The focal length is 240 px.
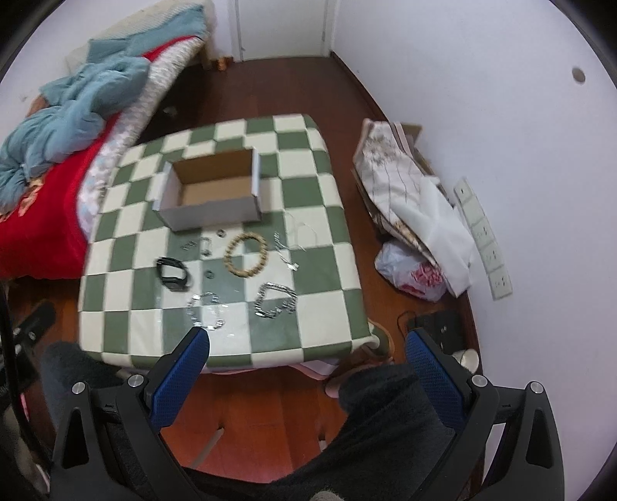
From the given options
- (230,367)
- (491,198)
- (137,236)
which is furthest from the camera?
(491,198)

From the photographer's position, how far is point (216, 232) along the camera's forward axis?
0.403 metres

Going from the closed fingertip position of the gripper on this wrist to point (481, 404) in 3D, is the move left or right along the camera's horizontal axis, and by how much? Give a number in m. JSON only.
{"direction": "right", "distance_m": 0.053}

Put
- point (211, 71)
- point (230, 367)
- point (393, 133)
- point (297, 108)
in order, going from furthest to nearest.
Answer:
point (211, 71)
point (297, 108)
point (393, 133)
point (230, 367)

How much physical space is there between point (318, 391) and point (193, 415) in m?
0.447

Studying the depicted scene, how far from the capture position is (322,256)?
15.55 inches

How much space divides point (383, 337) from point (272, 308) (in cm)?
22.4

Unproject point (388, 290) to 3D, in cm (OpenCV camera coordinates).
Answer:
(30.1, 10.5, 84.2)

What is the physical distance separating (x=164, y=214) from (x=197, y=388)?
620 millimetres

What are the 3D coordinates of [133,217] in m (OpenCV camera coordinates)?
(-0.375, -0.097, 0.408)

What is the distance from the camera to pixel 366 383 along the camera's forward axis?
1.326 ft

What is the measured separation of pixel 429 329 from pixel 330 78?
188.1cm

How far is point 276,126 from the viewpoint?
0.526 metres

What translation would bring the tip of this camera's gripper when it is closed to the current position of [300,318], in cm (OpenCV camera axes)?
(-1.1, 4.8, 22.5)

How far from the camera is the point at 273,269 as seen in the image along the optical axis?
1.252ft

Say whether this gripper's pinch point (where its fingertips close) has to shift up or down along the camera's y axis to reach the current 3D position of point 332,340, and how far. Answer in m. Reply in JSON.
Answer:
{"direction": "down", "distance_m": 0.081}

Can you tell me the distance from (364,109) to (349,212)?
898 millimetres

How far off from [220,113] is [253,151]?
1206 mm

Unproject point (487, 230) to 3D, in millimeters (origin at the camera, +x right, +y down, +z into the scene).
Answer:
(602, -106, 619)

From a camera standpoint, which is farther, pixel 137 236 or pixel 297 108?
pixel 297 108

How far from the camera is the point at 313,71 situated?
1.533m

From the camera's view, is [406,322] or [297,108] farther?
[297,108]

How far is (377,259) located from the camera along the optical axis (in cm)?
86.4

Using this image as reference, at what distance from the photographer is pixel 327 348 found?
33.9cm

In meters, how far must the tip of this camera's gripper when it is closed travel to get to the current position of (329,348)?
0.232

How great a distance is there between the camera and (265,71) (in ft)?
4.977

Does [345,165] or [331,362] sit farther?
[345,165]
